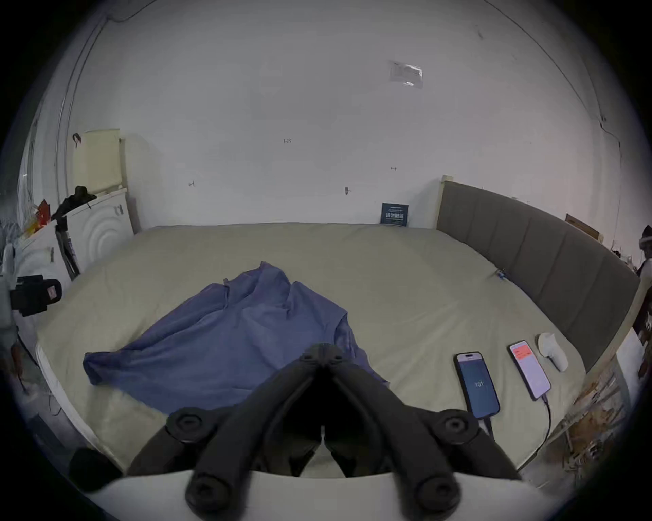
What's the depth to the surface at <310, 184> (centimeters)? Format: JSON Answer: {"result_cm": 103.5}
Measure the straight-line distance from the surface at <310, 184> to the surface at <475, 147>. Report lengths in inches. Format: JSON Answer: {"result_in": 46.0}
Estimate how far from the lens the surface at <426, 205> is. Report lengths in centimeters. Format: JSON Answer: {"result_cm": 110.4}
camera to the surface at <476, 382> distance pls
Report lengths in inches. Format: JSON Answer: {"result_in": 9.4}
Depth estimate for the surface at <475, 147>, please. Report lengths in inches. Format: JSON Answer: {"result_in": 35.6}
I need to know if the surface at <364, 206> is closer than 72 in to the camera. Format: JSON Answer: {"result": true}
